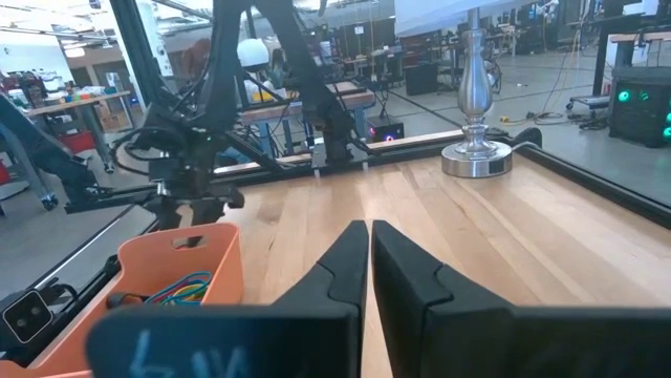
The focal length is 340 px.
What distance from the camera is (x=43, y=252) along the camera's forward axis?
7.362 feet

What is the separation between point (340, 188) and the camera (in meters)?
0.684

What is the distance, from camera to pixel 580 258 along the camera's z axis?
14.55 inches

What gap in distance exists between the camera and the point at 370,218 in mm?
538

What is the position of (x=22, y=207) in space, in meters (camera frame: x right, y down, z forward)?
(-3.061, 0.190, 3.303)

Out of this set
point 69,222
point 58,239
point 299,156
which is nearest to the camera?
point 299,156

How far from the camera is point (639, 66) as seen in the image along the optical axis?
2829 mm

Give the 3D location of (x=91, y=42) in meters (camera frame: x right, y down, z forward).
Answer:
(-2.794, -1.676, 3.875)

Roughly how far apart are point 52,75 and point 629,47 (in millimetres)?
5617

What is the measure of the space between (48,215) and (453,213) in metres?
3.627

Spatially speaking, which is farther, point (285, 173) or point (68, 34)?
point (68, 34)

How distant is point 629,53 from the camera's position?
9.377 ft

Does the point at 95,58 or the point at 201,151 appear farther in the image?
the point at 95,58

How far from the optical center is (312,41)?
674 mm

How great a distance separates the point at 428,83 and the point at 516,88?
101.5 cm

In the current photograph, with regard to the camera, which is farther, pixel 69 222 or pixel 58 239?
pixel 69 222

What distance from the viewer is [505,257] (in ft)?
1.292

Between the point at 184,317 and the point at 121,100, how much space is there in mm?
4685

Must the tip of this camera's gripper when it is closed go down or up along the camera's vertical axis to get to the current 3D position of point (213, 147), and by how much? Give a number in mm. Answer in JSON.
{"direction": "up", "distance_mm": 88}

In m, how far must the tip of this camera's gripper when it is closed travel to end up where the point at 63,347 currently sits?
0.323

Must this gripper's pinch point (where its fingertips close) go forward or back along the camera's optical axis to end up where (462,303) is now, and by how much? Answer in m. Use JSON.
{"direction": "back", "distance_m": 0.049}

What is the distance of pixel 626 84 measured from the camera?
8.882ft

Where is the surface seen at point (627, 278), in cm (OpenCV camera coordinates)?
(29.0, 8.9, 33.2)

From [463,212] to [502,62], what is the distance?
14.548 feet

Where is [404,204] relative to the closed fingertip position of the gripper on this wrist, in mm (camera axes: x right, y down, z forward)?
(107, 9, 462)

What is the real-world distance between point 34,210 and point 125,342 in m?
4.221

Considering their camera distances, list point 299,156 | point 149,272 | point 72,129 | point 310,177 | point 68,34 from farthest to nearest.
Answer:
point 68,34 > point 72,129 > point 299,156 > point 310,177 > point 149,272
